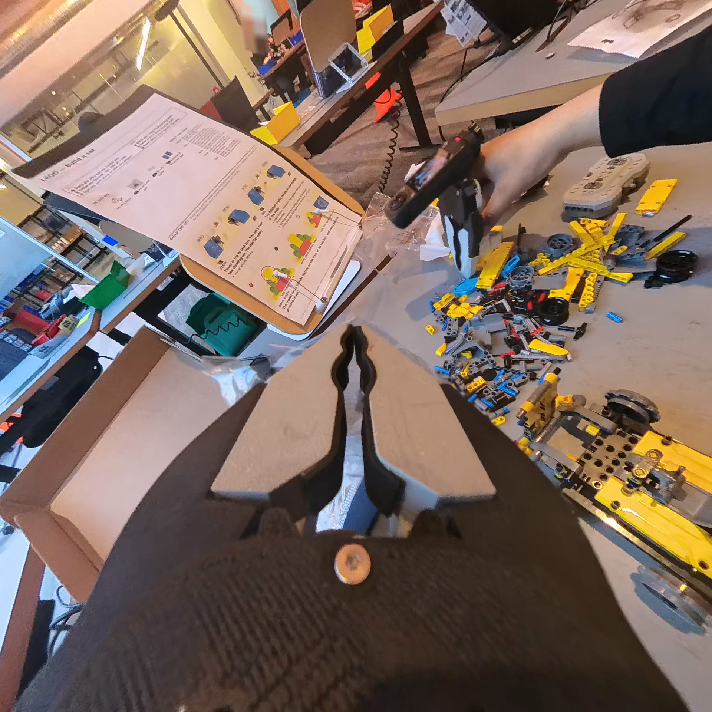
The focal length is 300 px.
Which has the larger distance to the camera, pixel 55,13 or pixel 673,75? Pixel 55,13
What is the depth value of pixel 702,655? About 19.5 cm
Compute the depth of pixel 599,42 in camera coordinates. About 48.5 cm
Could you estimate how far pixel 325,414 is from the camera? About 8.4 cm
In terms of depth, which comes first from the camera: pixel 8,77 or pixel 37,358? Pixel 37,358
how far is pixel 673,75 from pixel 55,13 in real life About 700.5 cm
